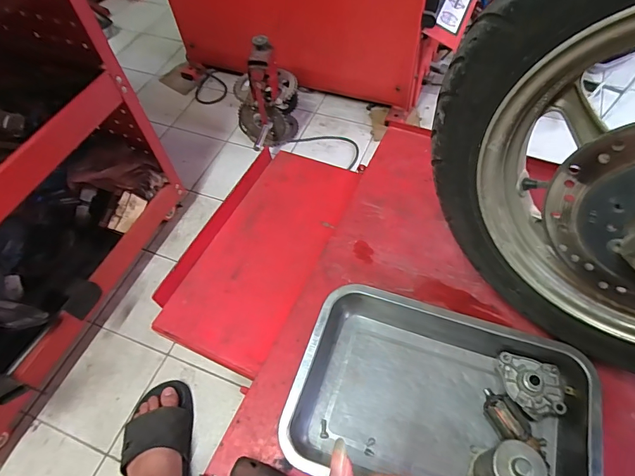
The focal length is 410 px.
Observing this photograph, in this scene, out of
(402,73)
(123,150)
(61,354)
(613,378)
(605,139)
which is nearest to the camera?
(605,139)

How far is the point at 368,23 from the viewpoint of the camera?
1.062 m

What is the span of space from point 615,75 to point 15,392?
1579mm

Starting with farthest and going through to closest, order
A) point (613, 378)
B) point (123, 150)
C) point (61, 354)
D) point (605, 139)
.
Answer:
1. point (123, 150)
2. point (61, 354)
3. point (613, 378)
4. point (605, 139)

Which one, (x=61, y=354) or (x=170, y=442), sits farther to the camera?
(x=61, y=354)

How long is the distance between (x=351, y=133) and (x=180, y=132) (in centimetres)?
51.7

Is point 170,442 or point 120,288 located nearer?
point 170,442

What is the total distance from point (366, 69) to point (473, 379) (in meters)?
0.932

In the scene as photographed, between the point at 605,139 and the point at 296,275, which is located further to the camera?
the point at 296,275

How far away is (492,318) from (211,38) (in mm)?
1206

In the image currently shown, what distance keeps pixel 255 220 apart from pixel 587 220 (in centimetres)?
44.3

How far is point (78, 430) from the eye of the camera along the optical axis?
783 millimetres

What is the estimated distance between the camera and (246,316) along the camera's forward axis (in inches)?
21.45

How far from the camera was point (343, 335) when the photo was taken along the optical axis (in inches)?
20.02

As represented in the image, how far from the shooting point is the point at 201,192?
1.103 meters

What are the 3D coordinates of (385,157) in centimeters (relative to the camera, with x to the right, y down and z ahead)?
(11.4, -13.5, 67.7)

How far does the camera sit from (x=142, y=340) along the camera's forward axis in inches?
34.94

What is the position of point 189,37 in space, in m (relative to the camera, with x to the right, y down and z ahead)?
(-0.403, -0.634, 1.291)

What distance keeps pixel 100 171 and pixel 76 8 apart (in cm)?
34.2

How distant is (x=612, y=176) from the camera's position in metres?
0.308

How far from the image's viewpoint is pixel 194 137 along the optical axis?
1.218m

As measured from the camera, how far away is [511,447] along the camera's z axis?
1.237 ft

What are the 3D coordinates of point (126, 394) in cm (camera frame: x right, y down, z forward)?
(-38.4, 31.4, 82.6)
